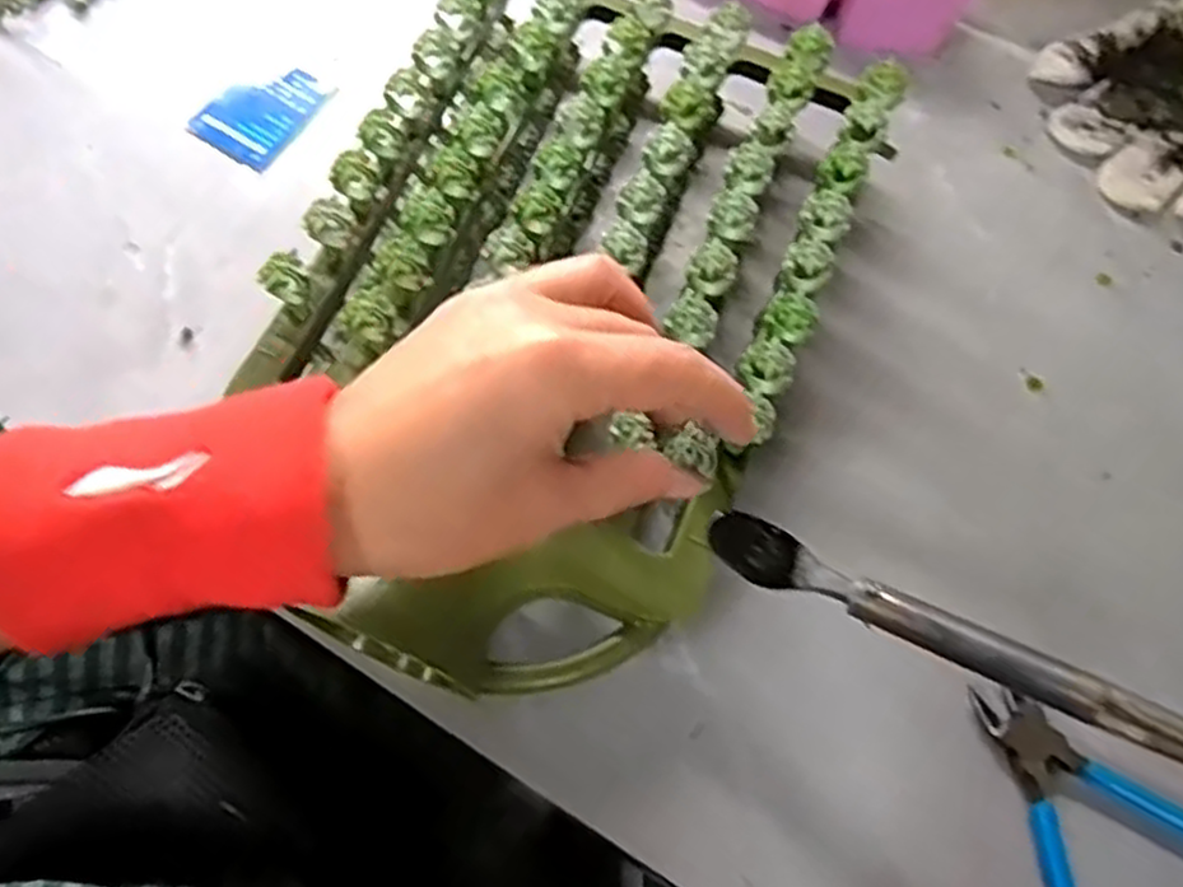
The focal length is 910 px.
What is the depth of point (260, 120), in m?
0.464
